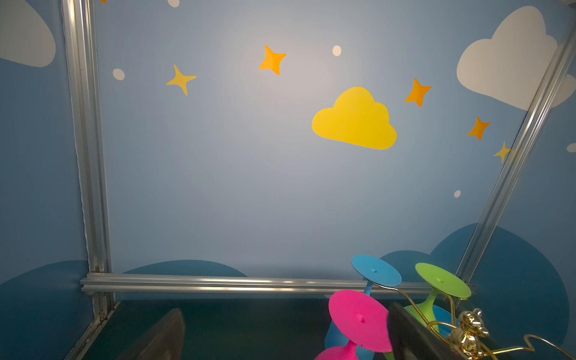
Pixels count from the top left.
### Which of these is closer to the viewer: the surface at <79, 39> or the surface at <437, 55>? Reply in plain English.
It's the surface at <79, 39>.

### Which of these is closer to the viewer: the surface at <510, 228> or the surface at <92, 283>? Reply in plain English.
It's the surface at <92, 283>.

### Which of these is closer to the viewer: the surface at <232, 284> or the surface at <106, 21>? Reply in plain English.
It's the surface at <106, 21>.

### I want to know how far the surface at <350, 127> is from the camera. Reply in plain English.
0.530 metres.

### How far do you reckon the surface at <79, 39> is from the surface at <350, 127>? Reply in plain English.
The distance is about 0.577 metres.

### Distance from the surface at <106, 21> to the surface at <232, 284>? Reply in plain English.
That's roughly 0.590 metres.

